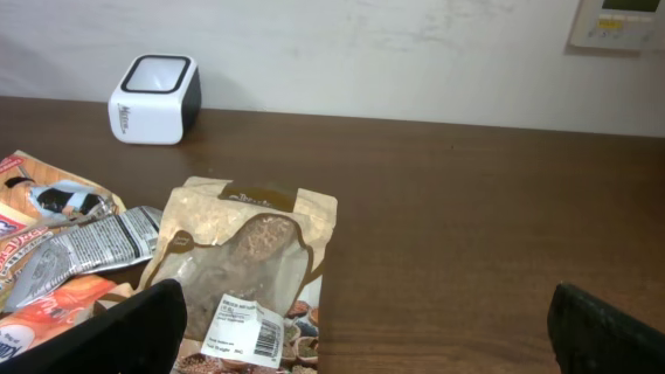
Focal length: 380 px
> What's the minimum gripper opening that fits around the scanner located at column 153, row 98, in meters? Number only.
0.118
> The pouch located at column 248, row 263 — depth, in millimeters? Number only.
297
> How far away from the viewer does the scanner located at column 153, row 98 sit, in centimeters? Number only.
48.0
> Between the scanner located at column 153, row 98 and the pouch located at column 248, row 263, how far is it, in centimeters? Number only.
30.1
